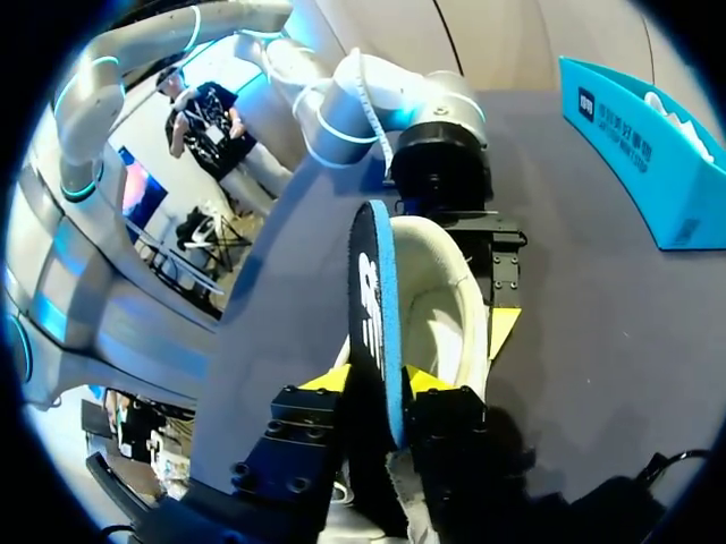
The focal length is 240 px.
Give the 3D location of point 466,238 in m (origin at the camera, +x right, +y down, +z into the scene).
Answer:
(0.069, -0.031, 0.176)

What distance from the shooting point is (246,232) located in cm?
221.5

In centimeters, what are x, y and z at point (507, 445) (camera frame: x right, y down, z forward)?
(9.8, 12.8, 12.9)

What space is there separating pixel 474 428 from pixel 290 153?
2.491 metres

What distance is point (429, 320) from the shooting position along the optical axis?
0.547 ft

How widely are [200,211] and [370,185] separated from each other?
2.238 meters

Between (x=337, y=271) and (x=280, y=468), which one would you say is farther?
(x=337, y=271)

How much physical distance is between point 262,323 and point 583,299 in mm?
373

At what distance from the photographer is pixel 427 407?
79 millimetres

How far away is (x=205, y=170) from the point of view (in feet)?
3.722

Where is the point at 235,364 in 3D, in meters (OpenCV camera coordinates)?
(-0.200, 0.120, 0.274)

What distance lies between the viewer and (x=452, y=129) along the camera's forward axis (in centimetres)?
13.3

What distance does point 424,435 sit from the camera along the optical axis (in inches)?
2.57

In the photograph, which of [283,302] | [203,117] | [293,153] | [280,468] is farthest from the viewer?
[293,153]

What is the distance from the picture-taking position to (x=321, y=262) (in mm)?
308

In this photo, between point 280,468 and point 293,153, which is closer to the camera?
point 280,468

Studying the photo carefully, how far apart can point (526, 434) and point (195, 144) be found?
69.83 inches

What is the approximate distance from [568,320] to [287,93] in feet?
1.521

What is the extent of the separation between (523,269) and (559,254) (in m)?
0.047

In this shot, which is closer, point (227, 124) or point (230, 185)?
point (227, 124)

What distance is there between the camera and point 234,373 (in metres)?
0.266

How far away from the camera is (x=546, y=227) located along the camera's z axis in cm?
21.0

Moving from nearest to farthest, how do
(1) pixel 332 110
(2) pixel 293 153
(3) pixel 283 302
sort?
1. (1) pixel 332 110
2. (3) pixel 283 302
3. (2) pixel 293 153
